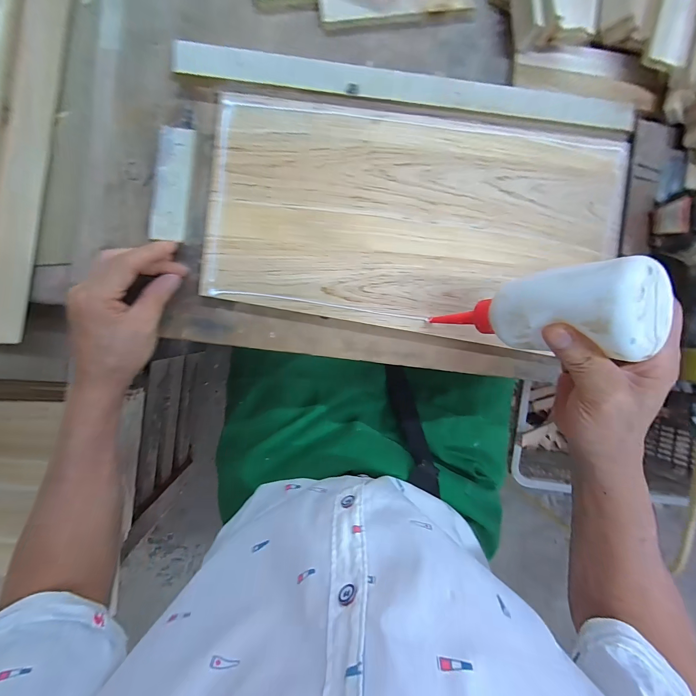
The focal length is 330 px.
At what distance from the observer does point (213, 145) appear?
12.51 inches

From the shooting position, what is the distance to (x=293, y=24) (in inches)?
13.00

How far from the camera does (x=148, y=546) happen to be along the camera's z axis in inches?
39.86

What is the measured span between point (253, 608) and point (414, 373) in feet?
0.977

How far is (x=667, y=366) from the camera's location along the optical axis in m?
0.209

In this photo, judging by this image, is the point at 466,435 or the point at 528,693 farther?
the point at 466,435

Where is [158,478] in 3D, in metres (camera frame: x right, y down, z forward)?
(-0.461, 0.318, 0.810)

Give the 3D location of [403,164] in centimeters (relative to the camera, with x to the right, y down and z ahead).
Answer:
(5.6, -18.5, 33.6)

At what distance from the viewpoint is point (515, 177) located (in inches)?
13.80

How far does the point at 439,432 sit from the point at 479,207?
25.9 centimetres

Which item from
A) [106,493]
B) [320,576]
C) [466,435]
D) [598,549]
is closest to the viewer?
[320,576]

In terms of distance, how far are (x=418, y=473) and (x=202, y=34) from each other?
0.495 meters

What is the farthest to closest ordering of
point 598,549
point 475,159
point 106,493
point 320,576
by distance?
point 475,159 → point 106,493 → point 598,549 → point 320,576

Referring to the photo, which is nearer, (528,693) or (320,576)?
(528,693)

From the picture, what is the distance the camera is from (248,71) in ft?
1.034

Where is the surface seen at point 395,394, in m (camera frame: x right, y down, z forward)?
(0.063, 0.062, 0.445)

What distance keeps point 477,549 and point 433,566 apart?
181 millimetres

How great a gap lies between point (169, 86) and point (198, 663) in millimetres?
464

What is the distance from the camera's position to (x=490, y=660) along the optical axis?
0.566 ft

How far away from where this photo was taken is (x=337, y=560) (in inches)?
8.91

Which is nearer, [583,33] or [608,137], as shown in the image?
[583,33]

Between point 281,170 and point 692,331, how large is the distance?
1.472 ft

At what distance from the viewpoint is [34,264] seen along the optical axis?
13.09 inches
